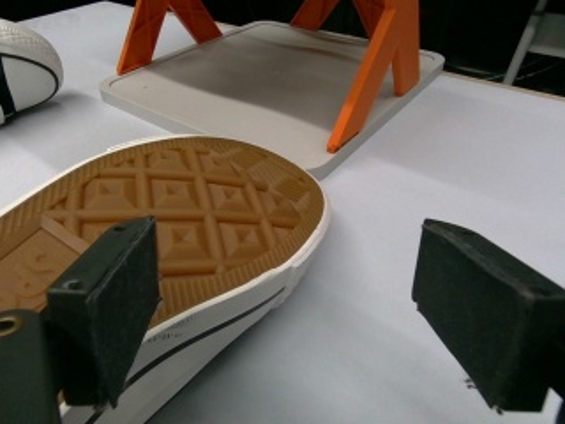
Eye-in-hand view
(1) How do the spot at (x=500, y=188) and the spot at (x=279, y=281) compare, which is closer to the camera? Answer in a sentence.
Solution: It's the spot at (x=279, y=281).
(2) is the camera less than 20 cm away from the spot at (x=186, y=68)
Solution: No.
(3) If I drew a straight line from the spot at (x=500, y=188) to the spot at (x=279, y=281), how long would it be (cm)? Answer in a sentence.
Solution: They're about 18 cm apart.
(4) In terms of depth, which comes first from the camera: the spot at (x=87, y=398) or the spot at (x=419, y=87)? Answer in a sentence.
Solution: The spot at (x=87, y=398) sits closer.
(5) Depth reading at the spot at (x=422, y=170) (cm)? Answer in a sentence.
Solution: It's about 27 cm away.
